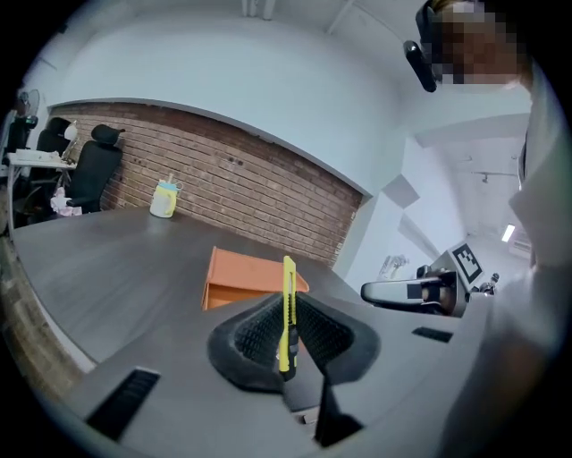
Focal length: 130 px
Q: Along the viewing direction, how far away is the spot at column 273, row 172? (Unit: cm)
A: 92.2 cm.
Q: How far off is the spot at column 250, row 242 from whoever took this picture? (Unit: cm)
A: 74.2 cm.
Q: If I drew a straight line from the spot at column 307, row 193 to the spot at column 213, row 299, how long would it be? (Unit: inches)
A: 36.4 in.
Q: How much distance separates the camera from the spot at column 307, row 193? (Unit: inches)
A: 39.8 in.
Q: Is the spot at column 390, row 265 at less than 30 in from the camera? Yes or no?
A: No.
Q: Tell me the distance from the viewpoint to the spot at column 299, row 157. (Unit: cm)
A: 94.3 cm.
